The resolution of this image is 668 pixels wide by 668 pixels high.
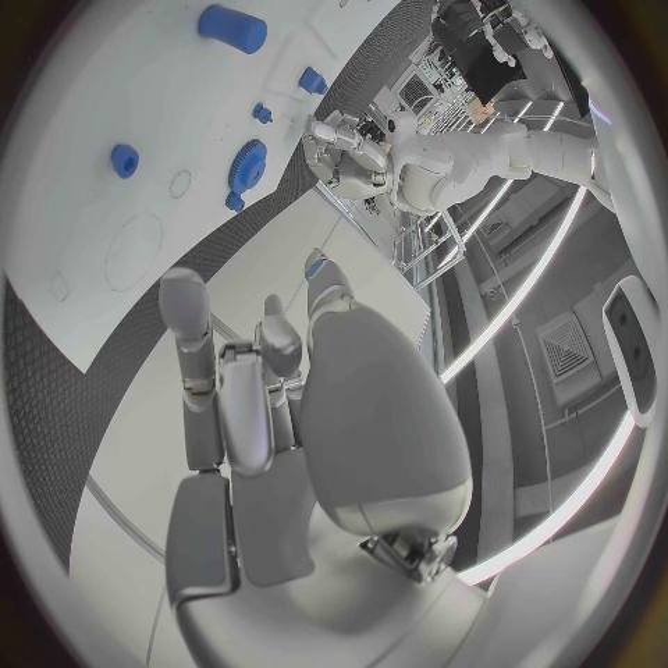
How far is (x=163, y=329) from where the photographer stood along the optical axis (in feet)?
0.75

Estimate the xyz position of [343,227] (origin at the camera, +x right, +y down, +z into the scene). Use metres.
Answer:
(0.106, -0.581, 1.212)

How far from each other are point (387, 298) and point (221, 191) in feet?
4.18

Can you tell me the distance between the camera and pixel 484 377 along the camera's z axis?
1.77m

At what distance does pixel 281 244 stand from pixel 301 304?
328mm

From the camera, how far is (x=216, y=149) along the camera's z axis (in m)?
0.13

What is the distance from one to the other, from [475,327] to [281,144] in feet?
9.57

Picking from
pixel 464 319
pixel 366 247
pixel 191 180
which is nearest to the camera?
pixel 191 180

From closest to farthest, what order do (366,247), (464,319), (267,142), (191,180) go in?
(191,180) < (267,142) < (366,247) < (464,319)

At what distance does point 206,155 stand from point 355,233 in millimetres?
1229

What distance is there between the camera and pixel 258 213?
1.178 feet

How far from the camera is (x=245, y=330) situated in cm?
106.0

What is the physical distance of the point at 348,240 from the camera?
4.022 feet

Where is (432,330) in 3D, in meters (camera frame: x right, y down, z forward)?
(1.610, -0.031, 2.636)

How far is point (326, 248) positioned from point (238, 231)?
0.91 meters

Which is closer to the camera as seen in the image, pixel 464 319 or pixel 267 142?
pixel 267 142

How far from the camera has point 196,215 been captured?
0.17m

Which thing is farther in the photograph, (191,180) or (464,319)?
(464,319)

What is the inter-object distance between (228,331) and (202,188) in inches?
39.20

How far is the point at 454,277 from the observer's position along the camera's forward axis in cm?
276.9

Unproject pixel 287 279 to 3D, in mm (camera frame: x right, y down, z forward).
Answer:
(-248, -267, 1127)

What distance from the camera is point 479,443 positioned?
1606 millimetres

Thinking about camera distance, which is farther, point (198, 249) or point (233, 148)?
point (198, 249)
